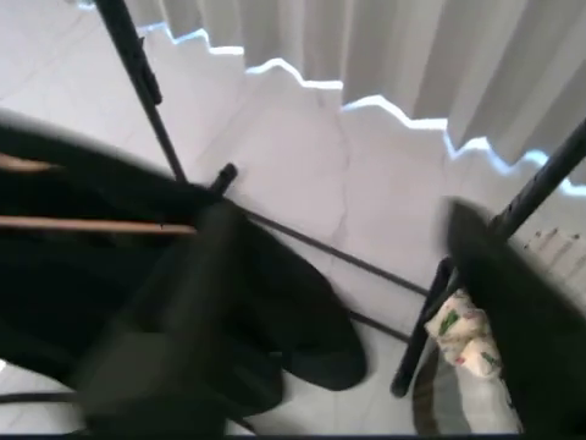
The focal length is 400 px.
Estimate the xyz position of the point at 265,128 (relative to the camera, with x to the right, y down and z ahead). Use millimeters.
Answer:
(-95, -316, 1385)

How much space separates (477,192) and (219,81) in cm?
101.0

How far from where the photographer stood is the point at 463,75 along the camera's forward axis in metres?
1.184

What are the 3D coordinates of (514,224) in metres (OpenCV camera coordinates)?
(0.329, 0.006, 0.572)

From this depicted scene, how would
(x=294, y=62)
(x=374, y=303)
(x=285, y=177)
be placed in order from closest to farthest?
1. (x=374, y=303)
2. (x=285, y=177)
3. (x=294, y=62)

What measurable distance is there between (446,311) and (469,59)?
0.831m

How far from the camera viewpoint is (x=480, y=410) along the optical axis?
22.96 inches

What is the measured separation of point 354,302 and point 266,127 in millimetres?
683

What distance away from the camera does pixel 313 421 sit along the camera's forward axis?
0.933 m

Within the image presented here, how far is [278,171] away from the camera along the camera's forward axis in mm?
1294

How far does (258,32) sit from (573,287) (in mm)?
1275

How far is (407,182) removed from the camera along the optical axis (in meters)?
1.268

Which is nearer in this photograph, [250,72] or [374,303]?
[374,303]

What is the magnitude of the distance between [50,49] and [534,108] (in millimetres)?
1772

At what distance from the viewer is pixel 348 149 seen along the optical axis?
1337 millimetres

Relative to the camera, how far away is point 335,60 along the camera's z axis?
140.4cm

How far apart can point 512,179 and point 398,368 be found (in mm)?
739

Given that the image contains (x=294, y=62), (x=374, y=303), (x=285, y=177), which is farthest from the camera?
(x=294, y=62)

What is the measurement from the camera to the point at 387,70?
1.325 metres

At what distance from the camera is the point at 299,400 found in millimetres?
955

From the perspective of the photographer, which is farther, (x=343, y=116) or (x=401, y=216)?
(x=343, y=116)

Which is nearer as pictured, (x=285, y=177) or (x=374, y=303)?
(x=374, y=303)

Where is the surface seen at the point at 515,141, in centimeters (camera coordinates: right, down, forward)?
(71.0, -25.1, 122.9)
